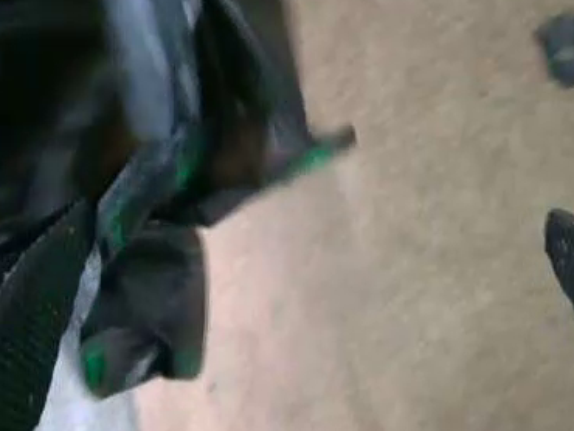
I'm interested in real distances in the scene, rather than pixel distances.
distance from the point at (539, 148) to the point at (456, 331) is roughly 13.2 cm
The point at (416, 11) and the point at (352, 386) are 27.9 cm apart.
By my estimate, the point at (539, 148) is 40.8 cm from the camera.
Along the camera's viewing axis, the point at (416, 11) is 47.1 cm out.
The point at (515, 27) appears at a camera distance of 41.9 cm.
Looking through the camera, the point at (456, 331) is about 44.7 cm away.
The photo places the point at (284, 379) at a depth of 56.5 cm.
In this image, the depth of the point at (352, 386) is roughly 51.0 cm.
